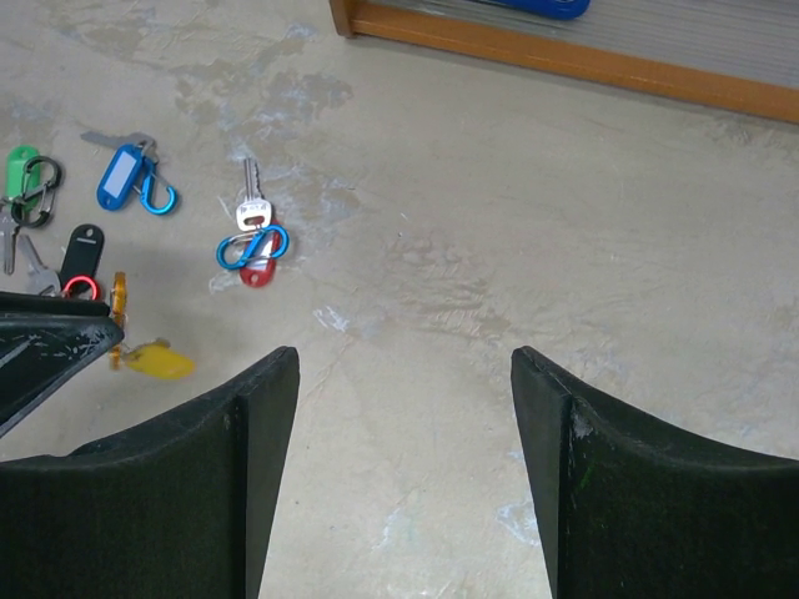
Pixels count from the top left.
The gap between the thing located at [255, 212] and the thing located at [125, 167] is 6 centimetres.
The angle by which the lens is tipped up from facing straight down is 9 degrees.
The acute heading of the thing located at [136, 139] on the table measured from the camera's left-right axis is 5 degrees.
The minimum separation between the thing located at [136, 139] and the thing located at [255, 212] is 6 centimetres.
